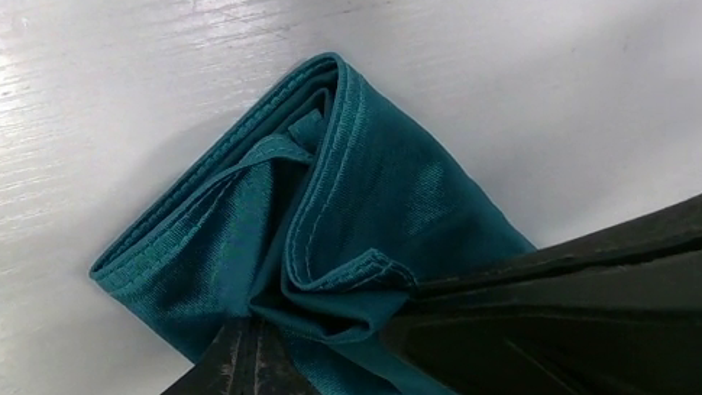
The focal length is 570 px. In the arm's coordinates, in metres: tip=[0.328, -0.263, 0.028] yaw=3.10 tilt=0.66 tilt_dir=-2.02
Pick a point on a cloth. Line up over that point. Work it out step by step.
Cloth: at (326, 204)
Going straight down, the gripper lands at: (237, 307)
Gap right in the picture: about 0.019 m
Gap up in the picture: about 0.033 m
Picture right, in the arm's axes = (cos(yaw), sin(yaw)) = (cos(3.10), sin(3.10)) = (-0.999, 0.042)
Picture up, in the arm's axes = (-sin(yaw), cos(yaw)) = (-0.042, -0.999)
Move = gap right * picture right + gap up * picture up = 0.019 * (-0.999, 0.042) + 0.033 * (-0.042, -0.999) = (-0.020, -0.032) m
Goal = tip + move = (0.328, -0.263) + (-0.020, -0.032) = (0.308, -0.295) m
Distance to move = sqrt((-0.020)^2 + (-0.032)^2) = 0.038 m
Already lined up (within 0.02 m)? 0.038 >= 0.02, so no
